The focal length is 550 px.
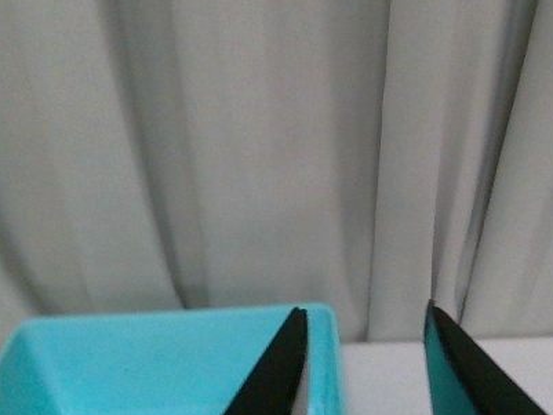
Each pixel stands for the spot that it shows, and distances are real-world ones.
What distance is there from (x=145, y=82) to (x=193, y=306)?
209mm

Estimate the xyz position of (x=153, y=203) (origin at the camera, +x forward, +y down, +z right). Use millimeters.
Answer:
(424, -3, -93)

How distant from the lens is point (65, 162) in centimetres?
40.5

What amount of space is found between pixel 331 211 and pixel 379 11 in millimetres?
154

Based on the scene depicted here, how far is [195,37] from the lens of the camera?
0.36 meters

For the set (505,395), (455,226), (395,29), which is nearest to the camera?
(505,395)

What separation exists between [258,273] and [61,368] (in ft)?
0.56

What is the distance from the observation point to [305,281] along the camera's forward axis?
473 mm

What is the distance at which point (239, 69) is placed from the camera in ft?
1.20

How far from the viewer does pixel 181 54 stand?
1.210ft

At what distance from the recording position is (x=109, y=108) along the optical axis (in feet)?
1.23

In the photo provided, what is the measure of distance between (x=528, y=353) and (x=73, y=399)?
0.40 metres

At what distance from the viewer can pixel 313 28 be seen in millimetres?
354

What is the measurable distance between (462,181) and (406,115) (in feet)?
0.26

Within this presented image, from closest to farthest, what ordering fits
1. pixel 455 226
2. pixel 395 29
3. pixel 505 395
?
pixel 505 395 < pixel 395 29 < pixel 455 226

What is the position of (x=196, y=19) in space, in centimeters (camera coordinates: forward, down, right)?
(35.0, -11.9, -5.1)

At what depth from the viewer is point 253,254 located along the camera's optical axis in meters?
0.45

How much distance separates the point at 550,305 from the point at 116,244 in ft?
1.23

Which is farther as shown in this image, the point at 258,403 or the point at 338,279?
the point at 338,279

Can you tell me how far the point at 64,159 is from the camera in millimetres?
404

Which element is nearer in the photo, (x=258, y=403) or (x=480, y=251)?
(x=258, y=403)

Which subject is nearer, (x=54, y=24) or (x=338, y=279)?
(x=54, y=24)

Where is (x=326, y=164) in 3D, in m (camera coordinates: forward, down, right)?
(0.408, -0.032, 0.037)
